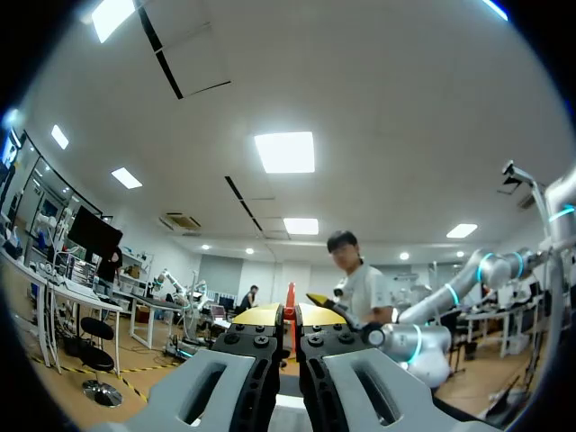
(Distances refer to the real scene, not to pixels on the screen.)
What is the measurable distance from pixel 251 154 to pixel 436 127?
2.075 metres

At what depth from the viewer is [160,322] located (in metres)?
3.620

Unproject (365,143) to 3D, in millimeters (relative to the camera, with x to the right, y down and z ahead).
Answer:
(765, -825, 1760)

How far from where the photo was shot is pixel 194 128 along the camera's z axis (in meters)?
1.672

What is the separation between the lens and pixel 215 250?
520.8 centimetres

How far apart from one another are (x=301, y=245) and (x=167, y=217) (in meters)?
3.165

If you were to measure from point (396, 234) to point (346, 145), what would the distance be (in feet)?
8.910

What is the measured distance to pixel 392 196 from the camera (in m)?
2.536

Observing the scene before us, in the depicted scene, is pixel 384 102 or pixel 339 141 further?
pixel 339 141

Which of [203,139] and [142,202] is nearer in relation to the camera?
[203,139]

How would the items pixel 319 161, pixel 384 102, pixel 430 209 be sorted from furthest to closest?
1. pixel 430 209
2. pixel 319 161
3. pixel 384 102

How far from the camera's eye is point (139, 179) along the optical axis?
247.5 cm

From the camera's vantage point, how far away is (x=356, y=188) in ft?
8.090

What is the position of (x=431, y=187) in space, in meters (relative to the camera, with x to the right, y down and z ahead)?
(2.026, -0.511, 2.203)

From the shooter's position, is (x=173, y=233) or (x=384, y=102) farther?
(x=173, y=233)

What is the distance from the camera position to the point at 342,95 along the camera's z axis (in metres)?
1.311

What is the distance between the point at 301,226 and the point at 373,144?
2.106m

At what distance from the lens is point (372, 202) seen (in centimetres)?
271.1

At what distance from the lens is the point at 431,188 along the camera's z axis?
2.216m

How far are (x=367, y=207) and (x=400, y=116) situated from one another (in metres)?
1.688

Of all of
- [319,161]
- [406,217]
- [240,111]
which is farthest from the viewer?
[406,217]

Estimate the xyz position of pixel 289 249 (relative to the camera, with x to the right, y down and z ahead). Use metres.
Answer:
(-0.070, 0.651, 4.567)

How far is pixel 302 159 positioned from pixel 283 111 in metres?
0.628
